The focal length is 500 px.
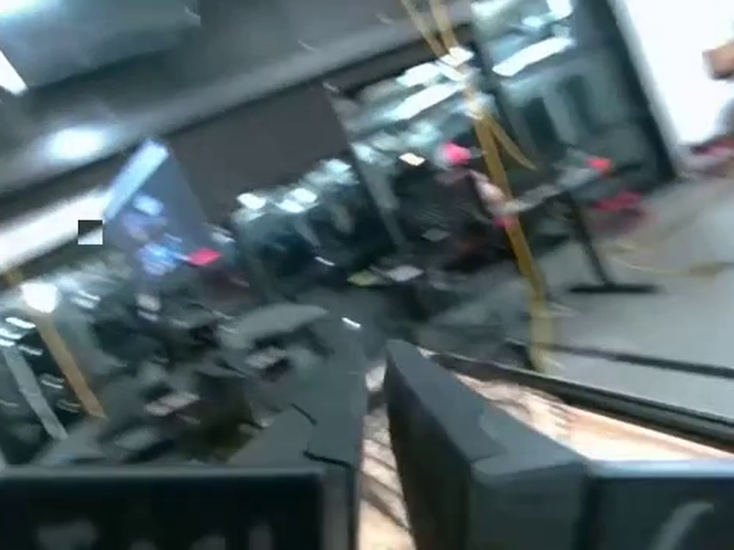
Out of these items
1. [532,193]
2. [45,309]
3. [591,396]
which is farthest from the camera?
[45,309]

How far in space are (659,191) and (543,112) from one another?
1.377 metres

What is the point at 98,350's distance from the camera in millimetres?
3242

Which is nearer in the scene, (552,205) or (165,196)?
(165,196)

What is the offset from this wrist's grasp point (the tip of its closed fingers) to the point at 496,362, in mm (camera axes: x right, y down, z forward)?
(179, 107, 612)

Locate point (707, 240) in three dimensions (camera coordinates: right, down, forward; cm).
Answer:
(221.2, -22.5, 337.6)

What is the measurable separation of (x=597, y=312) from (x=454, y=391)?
3265mm

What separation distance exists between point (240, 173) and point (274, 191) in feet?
0.944

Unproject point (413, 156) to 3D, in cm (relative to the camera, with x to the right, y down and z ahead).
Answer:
(35.1, -91.6, 387.1)

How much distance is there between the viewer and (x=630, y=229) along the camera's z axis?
4094mm

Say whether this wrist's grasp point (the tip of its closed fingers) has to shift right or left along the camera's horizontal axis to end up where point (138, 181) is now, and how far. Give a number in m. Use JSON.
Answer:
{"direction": "left", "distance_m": 0.587}

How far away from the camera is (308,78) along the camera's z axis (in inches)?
139.01

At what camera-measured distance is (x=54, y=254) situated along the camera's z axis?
312.7cm

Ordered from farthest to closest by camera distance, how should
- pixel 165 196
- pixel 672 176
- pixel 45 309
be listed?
pixel 672 176 > pixel 45 309 > pixel 165 196

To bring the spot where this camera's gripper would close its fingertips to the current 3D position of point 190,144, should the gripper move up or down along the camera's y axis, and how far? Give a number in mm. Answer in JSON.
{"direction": "up", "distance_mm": 902}

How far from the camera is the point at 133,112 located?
315.5 cm

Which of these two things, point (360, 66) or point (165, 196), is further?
point (360, 66)

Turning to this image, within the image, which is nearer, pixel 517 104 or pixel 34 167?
pixel 34 167

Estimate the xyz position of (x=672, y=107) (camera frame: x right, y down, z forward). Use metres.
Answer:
(2.763, -1.526, 4.682)

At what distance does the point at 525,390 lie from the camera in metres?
0.632

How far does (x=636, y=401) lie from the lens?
0.501 meters

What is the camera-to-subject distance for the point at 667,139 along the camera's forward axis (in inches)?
184.92

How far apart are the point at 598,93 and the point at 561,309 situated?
223.8cm

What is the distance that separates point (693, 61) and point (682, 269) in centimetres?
244.2

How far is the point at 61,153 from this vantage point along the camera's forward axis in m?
3.023

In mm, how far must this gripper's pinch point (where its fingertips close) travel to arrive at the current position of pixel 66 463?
1099

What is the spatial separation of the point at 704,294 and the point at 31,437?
4.125m
